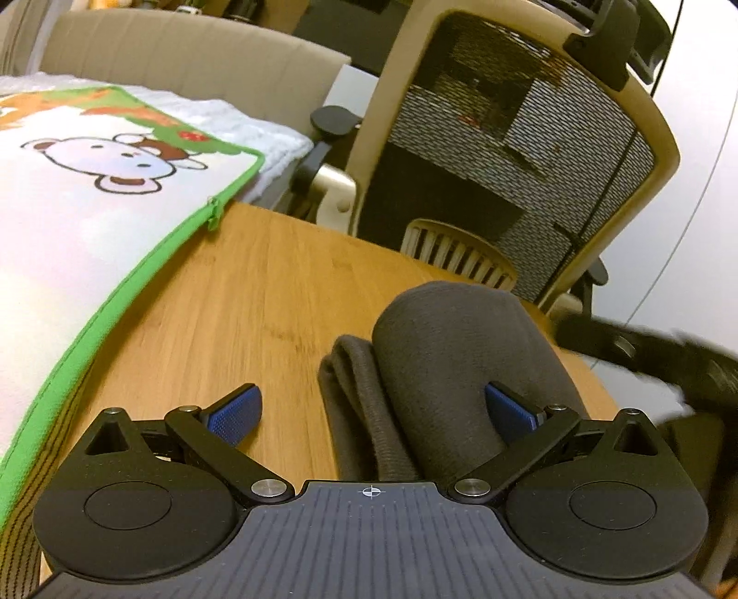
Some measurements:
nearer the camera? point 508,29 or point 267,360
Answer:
Point 267,360.
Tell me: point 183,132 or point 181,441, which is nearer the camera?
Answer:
Point 181,441.
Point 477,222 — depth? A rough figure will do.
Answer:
Roughly 0.50 m.
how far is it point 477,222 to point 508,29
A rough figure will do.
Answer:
Roughly 0.29 m.
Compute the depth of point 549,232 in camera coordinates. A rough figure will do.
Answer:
Roughly 0.49 m.
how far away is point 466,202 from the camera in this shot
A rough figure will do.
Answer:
Roughly 0.48 m.
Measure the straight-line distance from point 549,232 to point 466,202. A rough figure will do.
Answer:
Roughly 0.15 m.
